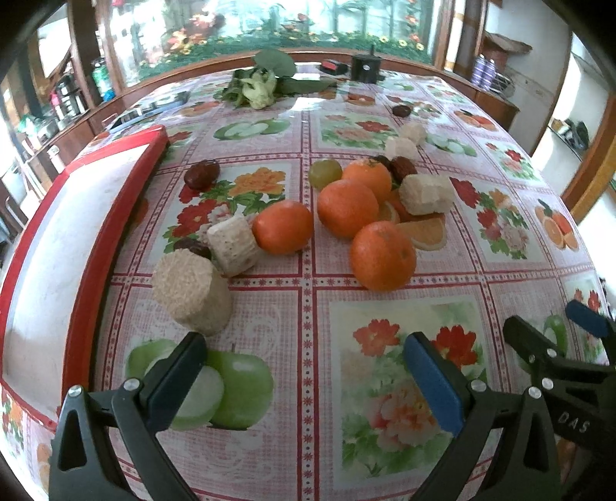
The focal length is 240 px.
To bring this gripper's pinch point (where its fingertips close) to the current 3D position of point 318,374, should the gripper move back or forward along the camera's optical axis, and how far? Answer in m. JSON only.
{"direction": "back", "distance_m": 0.026}

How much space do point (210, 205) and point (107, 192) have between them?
5.87 inches

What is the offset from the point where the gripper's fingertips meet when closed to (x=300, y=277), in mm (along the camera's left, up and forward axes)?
(2, 28, 1)

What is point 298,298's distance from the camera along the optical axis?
0.411 ft

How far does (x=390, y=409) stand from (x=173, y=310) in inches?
4.41

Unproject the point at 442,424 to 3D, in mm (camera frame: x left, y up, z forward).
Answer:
(-50, -58, 61)

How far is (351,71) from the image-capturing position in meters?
0.353

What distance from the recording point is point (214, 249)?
0.115 metres

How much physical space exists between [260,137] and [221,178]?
7.1 cm

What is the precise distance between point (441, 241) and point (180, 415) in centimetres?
19.3

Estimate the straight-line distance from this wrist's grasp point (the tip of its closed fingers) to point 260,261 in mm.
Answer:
46

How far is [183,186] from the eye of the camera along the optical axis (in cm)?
17.8

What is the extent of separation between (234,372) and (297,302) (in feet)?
0.162

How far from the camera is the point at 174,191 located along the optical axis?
175mm

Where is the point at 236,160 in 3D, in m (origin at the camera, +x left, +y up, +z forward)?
(0.062, 0.095, 0.193)

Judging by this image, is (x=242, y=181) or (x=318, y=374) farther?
(x=242, y=181)

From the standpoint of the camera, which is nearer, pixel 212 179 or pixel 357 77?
pixel 212 179

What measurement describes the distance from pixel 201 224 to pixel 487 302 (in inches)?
8.01

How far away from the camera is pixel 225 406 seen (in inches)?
3.73

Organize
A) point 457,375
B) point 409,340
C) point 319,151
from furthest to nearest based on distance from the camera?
1. point 319,151
2. point 409,340
3. point 457,375

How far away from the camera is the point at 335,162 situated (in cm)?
15.9

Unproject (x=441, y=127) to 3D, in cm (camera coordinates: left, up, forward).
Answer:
(-19.4, 19.6, 25.3)

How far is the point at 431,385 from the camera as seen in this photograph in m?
0.077

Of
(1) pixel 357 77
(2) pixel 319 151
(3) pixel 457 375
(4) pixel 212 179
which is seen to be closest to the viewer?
(3) pixel 457 375

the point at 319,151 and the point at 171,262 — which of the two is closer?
the point at 171,262

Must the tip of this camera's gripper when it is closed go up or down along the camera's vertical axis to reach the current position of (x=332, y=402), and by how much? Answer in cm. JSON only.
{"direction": "down", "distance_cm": 2.9}

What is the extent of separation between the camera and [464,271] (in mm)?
134
